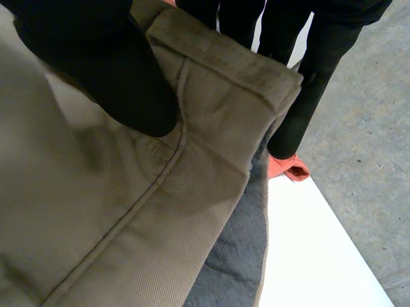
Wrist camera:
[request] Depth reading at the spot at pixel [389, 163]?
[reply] 476 mm
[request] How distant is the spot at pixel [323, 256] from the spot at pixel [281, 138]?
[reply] 224 mm
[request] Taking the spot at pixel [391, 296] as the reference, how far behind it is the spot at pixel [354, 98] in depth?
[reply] 182 mm
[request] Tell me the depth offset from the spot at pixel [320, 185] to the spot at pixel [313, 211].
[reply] -169 mm
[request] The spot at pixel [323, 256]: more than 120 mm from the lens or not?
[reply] yep
